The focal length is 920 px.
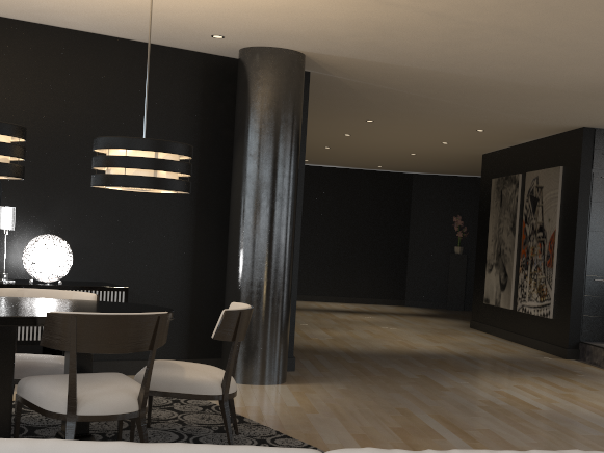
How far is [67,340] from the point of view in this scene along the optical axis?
424 cm

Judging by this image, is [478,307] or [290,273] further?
[478,307]

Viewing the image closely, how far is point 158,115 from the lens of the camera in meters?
7.72

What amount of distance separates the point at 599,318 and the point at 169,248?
5476mm

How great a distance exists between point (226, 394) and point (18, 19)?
12.1 feet

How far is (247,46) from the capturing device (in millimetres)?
7534

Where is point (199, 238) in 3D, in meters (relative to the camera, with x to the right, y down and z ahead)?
(-0.87, 0.11, 7.91)

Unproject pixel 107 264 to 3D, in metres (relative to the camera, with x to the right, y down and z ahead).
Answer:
(-1.57, 0.31, 7.52)

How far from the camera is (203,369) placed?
17.0 feet

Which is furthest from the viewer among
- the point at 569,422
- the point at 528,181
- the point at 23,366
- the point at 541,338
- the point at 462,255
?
the point at 462,255

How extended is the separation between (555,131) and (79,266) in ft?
20.9

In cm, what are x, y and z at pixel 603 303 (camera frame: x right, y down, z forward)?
(355, 91, 1061)

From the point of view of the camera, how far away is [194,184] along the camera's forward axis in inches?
310

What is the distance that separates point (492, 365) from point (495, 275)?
374 centimetres

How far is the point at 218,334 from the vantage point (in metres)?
4.93

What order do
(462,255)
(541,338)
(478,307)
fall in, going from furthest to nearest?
1. (462,255)
2. (478,307)
3. (541,338)

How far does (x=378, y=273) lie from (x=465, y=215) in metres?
2.12

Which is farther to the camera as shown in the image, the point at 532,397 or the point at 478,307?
the point at 478,307

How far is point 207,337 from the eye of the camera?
26.1 ft

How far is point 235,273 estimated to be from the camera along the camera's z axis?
7.53 metres

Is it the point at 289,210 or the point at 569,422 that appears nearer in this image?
the point at 569,422

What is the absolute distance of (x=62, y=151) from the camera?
7343 millimetres

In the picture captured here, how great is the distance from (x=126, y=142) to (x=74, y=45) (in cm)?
283
